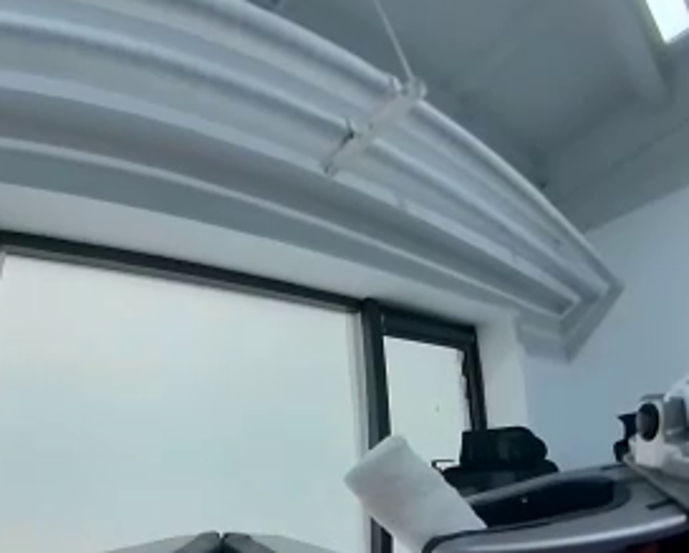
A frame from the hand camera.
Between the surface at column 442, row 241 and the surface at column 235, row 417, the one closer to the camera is the surface at column 235, row 417.
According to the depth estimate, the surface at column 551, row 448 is 221 cm from the camera.
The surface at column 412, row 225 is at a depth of 176 cm.
